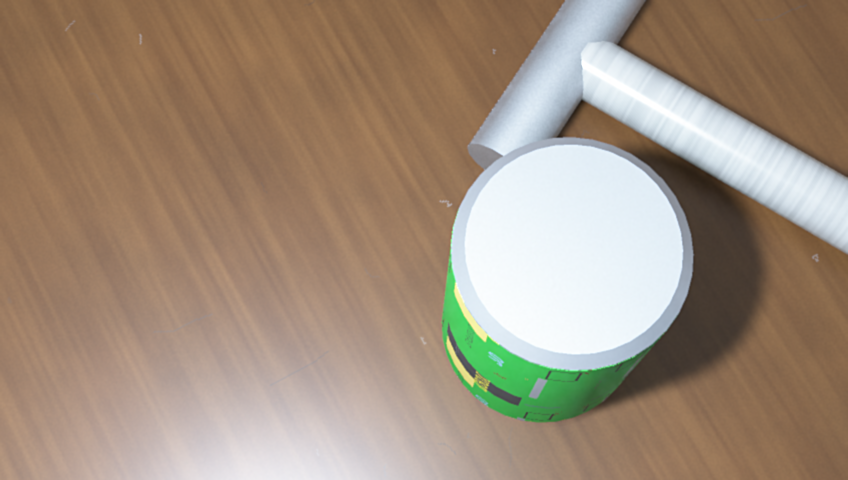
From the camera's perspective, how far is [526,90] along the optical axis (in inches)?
19.87

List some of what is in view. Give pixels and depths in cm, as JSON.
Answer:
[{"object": "can", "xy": [561, 277], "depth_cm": 39.6}]

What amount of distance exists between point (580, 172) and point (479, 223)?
35 millimetres

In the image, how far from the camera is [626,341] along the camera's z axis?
0.391m

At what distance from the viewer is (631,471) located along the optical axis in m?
0.489

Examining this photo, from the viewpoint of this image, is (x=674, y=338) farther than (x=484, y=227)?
Yes

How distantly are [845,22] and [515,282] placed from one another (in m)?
0.232

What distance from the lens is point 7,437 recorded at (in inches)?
19.26

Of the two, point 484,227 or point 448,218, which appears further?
point 448,218

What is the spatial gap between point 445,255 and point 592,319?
12.8 centimetres

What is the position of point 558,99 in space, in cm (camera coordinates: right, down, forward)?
(5.2, -5.4, 50.5)

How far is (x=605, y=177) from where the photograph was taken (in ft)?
1.330

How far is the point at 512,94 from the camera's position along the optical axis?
50.6 cm

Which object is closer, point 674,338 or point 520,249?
point 520,249

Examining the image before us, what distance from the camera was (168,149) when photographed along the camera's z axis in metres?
0.523

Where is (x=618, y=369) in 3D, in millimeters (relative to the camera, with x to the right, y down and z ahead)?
(60, 40, 408)

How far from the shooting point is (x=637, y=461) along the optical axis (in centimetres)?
49.0

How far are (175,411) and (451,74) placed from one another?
0.565 ft
